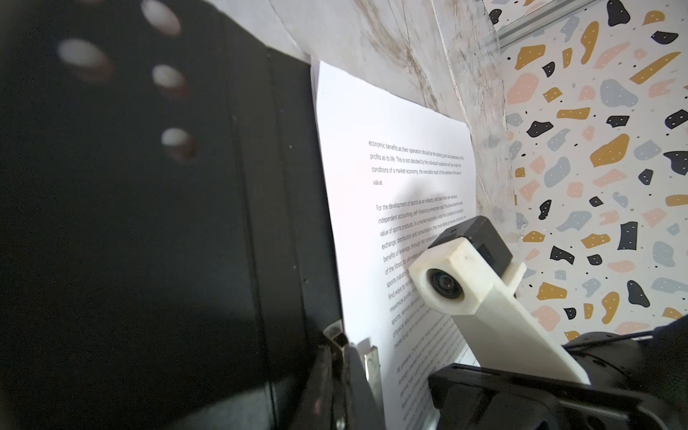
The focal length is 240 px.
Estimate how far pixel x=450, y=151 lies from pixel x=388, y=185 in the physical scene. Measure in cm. Around 12.0 cm
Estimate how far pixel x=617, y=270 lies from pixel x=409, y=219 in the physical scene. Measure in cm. Around 62.6 cm
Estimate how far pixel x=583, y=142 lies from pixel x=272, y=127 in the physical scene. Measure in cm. Around 68.0 cm
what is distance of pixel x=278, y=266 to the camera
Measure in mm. Around 83 mm
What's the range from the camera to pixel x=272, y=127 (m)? Around 0.085 m
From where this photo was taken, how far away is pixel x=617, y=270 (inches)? Around 19.1 in
